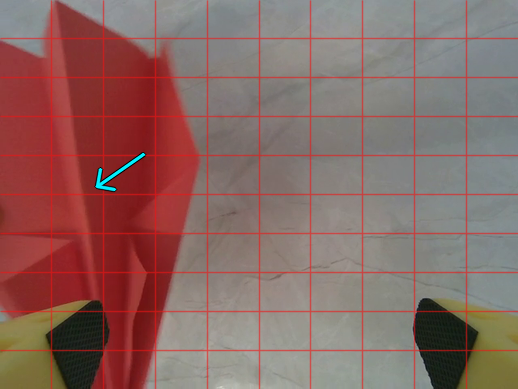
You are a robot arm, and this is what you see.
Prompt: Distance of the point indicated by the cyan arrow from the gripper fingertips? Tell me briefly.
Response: Around 4.2 inches to the point indicated by the cyan arrow.

